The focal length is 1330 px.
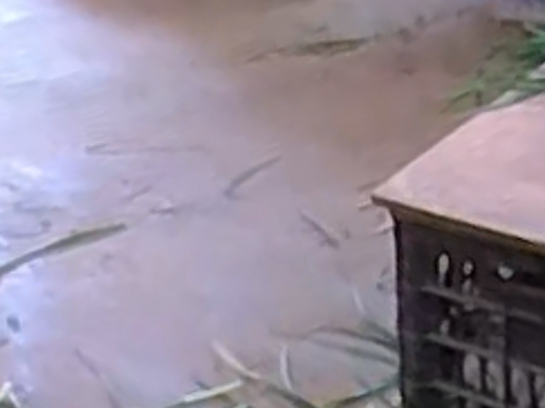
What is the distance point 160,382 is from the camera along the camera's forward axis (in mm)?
1512

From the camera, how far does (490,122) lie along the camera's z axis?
135.1cm

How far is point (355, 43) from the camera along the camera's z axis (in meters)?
2.33

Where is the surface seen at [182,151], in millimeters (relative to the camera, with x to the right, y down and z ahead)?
(-139, -82, 2050)

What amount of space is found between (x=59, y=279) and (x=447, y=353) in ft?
2.08

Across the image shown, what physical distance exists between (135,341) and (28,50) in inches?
41.95

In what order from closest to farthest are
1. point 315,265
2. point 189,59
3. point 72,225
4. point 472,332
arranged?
point 472,332 → point 315,265 → point 72,225 → point 189,59

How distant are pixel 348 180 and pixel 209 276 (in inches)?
11.41

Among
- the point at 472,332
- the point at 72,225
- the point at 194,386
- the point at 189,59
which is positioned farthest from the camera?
the point at 189,59

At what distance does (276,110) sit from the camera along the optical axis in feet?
7.05

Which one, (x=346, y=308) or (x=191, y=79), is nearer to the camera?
(x=346, y=308)

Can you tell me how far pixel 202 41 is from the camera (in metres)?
2.45

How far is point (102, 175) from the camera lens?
6.583ft

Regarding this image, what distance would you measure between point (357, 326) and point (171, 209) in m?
0.44

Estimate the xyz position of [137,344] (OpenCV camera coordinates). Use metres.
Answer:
(-0.161, 0.167, 1.585)

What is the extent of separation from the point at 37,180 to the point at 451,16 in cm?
81.1

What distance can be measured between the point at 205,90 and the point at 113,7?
496 millimetres

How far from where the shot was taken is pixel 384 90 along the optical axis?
2152 millimetres

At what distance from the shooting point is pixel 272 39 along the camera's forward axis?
2.42 meters

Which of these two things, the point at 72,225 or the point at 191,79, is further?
the point at 191,79

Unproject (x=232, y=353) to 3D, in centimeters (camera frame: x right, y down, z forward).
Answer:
(-4.7, 17.3, 155.0)

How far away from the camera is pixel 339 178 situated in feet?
6.21

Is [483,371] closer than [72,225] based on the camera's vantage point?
Yes
